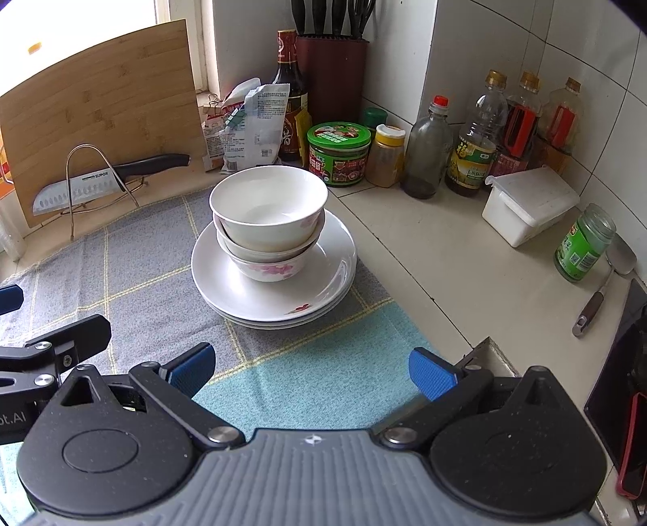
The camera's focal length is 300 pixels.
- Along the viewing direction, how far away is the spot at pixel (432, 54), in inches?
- The spot at pixel (432, 54) sits about 13.1 in away.
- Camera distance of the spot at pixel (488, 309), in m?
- It's roughly 0.345 m from the lens.
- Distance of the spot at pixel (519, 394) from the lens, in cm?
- Its depth is about 6.3 cm.
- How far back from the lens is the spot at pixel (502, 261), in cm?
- Close to 39.8 cm.
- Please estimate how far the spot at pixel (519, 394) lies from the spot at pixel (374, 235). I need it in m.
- Roughly 0.370 m in a straight line.
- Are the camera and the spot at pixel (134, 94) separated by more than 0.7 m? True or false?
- False
